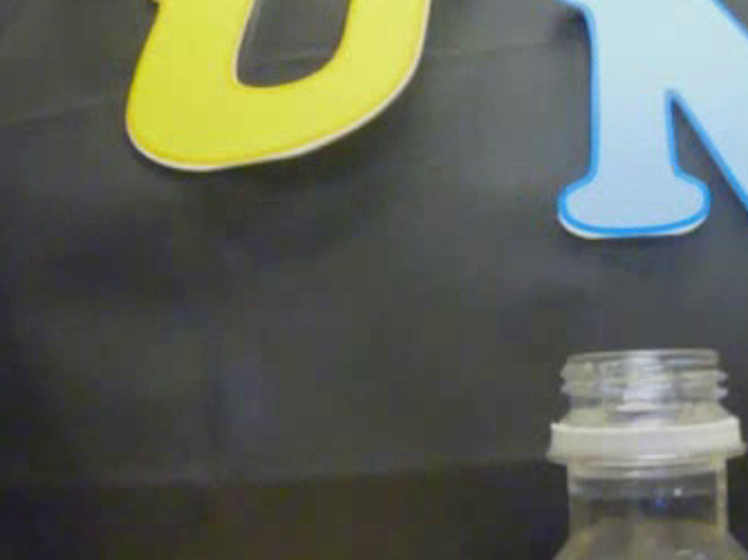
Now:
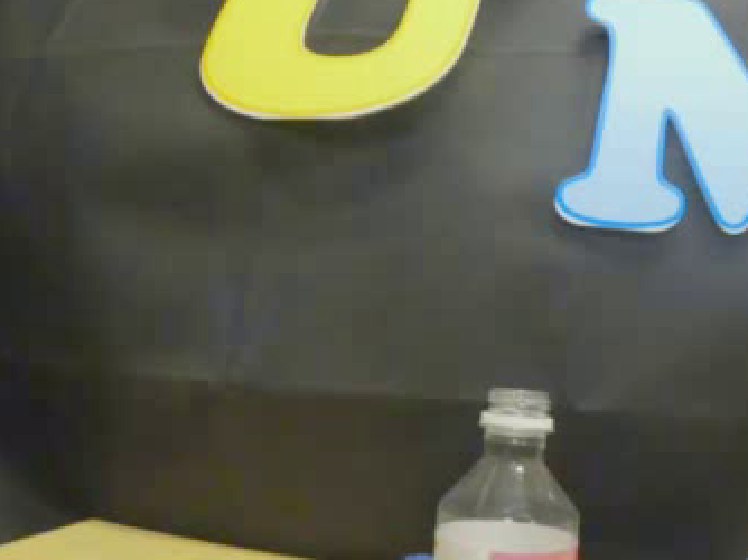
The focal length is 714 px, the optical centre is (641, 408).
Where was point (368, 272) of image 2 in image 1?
[358, 325]
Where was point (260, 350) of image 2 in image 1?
[253, 432]
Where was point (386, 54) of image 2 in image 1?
[333, 75]
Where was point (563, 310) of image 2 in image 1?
[590, 337]
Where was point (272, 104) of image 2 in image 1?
[213, 151]
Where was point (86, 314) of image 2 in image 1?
[56, 416]
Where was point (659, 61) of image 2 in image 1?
[648, 39]
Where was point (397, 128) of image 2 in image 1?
[361, 158]
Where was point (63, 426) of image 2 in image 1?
[59, 542]
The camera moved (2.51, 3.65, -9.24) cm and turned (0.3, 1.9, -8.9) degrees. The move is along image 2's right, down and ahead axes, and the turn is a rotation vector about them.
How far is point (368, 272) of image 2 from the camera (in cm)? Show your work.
In image 1: (358, 325)
Lens distortion: too large to triangulate
Depth by eye ≈ 61.7 cm
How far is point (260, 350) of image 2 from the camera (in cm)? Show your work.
In image 1: (253, 432)
Lens distortion: too large to triangulate
Depth by eye ≈ 60.4 cm
